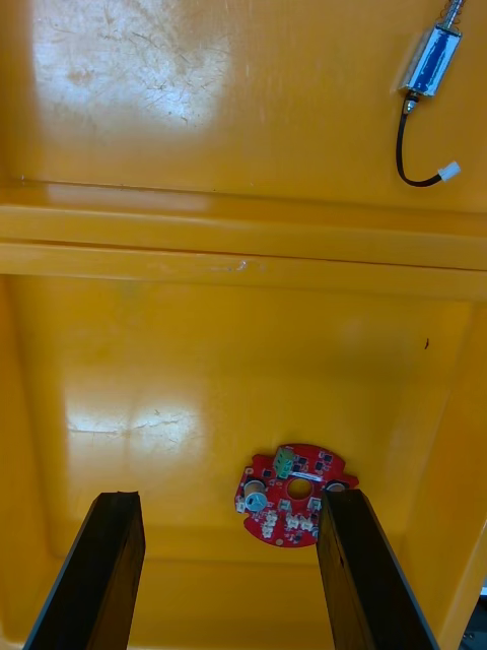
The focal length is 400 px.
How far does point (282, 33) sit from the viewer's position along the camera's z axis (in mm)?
203

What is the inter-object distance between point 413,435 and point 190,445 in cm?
16.6

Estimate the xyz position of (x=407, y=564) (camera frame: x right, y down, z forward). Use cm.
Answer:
(14.5, 20.8, 32.9)

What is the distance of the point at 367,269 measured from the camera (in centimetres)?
18.2

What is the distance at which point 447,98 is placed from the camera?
21.4 centimetres

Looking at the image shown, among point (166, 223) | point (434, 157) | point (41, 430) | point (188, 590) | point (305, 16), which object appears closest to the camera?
point (166, 223)

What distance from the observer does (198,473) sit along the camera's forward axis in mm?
306

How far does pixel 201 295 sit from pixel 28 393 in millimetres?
144

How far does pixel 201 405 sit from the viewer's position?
0.930 ft

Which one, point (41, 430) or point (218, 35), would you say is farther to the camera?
point (41, 430)

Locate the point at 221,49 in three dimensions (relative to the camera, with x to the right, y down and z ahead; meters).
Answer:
(-0.006, -0.138, 0.206)

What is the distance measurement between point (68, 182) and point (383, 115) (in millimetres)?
181

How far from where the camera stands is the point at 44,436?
0.295 m

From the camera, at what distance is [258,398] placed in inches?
11.07

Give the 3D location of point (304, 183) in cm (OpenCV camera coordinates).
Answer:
(4.1, -7.6, 23.0)

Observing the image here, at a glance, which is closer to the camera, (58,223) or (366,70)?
(58,223)

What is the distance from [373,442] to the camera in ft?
0.971

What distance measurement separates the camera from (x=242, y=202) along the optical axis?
22.1cm

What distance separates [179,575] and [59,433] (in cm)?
16.1

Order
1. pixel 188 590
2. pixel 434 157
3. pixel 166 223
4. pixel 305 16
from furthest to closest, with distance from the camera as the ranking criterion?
pixel 188 590, pixel 434 157, pixel 305 16, pixel 166 223

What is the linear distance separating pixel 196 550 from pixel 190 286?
0.235m

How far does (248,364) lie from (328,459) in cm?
10.0
